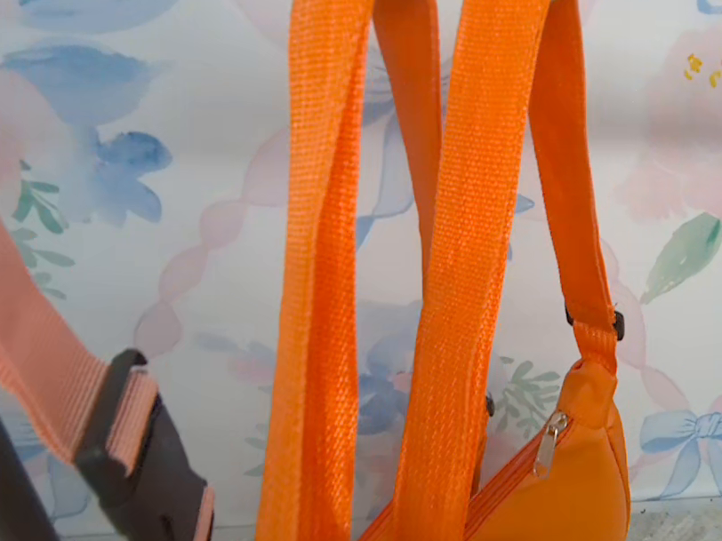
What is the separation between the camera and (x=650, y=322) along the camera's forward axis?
0.475 meters

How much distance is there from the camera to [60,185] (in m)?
0.459

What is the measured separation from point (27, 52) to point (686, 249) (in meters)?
0.460

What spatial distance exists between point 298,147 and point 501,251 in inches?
2.16

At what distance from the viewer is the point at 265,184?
447mm

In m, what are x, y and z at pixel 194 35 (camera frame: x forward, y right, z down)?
(0.407, -0.091, -0.131)

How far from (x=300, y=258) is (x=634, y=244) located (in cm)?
37.7

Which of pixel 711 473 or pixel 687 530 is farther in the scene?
pixel 711 473

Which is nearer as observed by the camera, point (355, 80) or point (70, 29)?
point (355, 80)

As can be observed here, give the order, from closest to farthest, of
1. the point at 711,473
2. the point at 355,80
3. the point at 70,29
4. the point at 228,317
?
the point at 355,80
the point at 70,29
the point at 228,317
the point at 711,473

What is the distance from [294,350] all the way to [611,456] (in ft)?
0.827

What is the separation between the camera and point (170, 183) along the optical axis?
453 millimetres

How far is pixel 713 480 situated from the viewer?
0.549 meters

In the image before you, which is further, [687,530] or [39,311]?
[687,530]

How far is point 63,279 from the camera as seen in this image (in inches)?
19.38

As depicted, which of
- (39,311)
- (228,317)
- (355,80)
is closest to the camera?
(355,80)

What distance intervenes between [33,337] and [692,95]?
0.404 m

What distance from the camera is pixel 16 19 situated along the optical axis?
413 millimetres

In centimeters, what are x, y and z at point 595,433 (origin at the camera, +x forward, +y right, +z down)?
(31.1, 13.0, 8.7)

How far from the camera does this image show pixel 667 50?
14.91 inches

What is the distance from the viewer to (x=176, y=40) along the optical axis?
41.0 cm

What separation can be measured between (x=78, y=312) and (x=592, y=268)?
1.278ft

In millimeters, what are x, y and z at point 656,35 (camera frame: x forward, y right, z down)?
(375, 200, -152)
